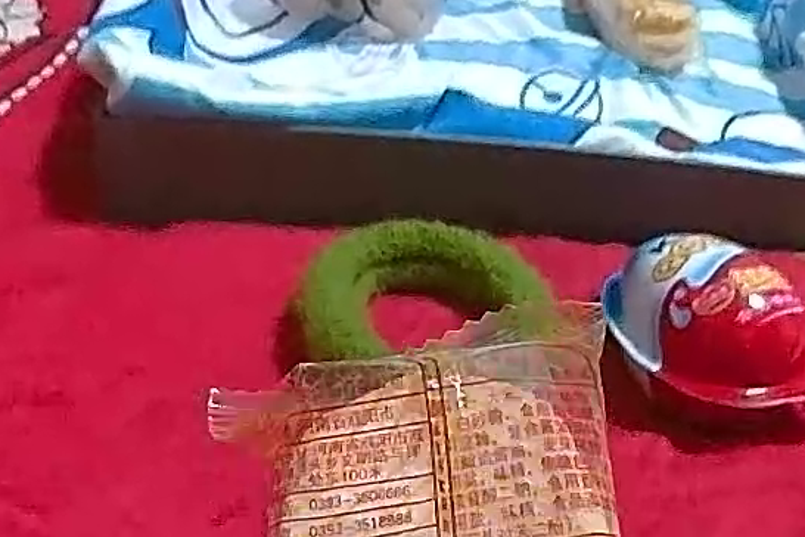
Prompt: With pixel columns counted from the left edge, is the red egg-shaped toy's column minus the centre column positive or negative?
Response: positive

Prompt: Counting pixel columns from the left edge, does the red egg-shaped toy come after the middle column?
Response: yes

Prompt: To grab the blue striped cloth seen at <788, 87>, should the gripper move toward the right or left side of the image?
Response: right

